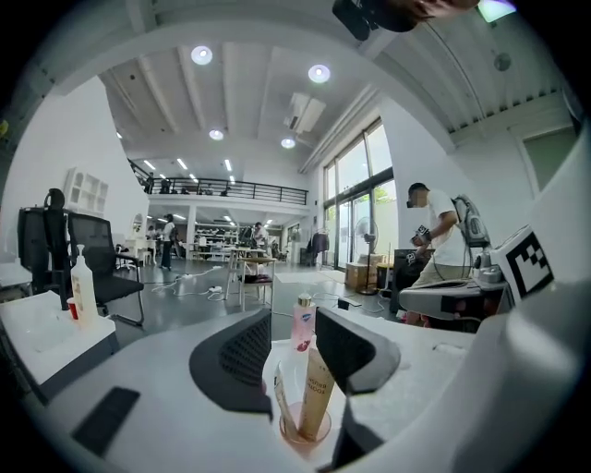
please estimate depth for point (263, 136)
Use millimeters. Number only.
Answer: 5164
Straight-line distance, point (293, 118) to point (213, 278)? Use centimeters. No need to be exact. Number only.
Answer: 480
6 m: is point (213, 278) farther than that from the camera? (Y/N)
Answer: N
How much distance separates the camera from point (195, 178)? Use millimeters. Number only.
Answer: 5166
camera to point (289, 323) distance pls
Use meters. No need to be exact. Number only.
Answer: 1.34
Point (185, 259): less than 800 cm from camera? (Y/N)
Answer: Y
